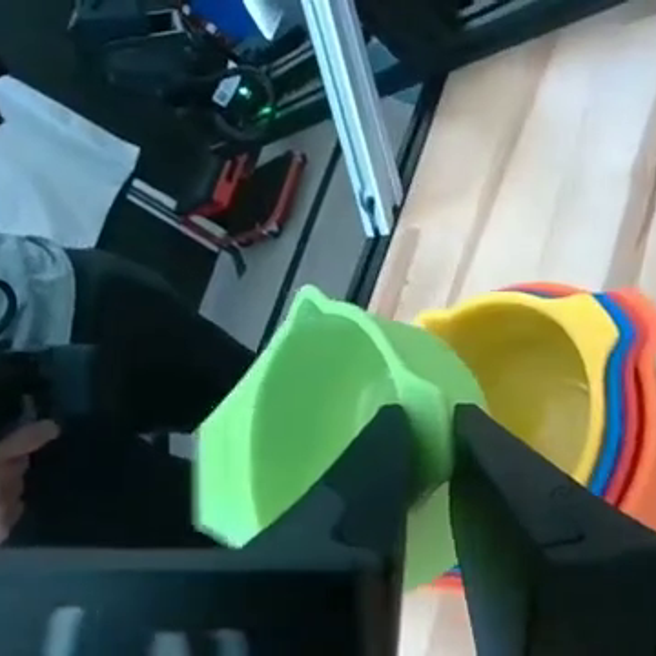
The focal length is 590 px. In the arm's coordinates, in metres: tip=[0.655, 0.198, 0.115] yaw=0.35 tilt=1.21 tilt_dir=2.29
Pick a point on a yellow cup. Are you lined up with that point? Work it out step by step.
Yellow cup: pixel (534, 343)
Where the gripper would land if lowered vertically: (649, 561)
Offset right in the image ≈ 0.004 m
Offset up in the image ≈ 0.045 m
Image right, in the arm's axes = (cos(yaw), sin(yaw)) = (cos(0.35), sin(0.35)) = (0.939, 0.343)
Image up, in the arm's axes = (-sin(yaw), cos(yaw)) = (-0.343, 0.939)
Move = offset right · image right + offset up · image up = 0.004 · (0.939, 0.343) + 0.045 · (-0.343, 0.939) = (-0.012, 0.044) m
Target = tip + move = (0.655, 0.198) + (-0.012, 0.044) = (0.643, 0.242) m
Length of the move = √((-0.012)² + 0.044²) = 0.046 m
Lined up (within 0.02 m)? 0.046 ≥ 0.02, so no
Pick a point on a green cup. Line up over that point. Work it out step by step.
Green cup: pixel (348, 363)
Where the gripper would land if lowered vertically: (649, 561)
Offset right in the image ≈ -0.016 m
Offset up in the image ≈ 0.022 m
Image right, in the arm's axes = (cos(yaw), sin(yaw)) = (cos(0.35), sin(0.35)) = (0.939, 0.343)
Image up, in the arm's axes = (-sin(yaw), cos(yaw)) = (-0.343, 0.939)
Move = offset right · image right + offset up · image up = -0.016 · (0.939, 0.343) + 0.022 · (-0.343, 0.939) = (-0.023, 0.015) m
Target = tip + move = (0.655, 0.198) + (-0.023, 0.015) = (0.632, 0.213) m
Length of the move = √((-0.023)² + 0.015²) = 0.027 m
Lined up to begin with (within 0.02 m)? 0.027 ≥ 0.02, so no
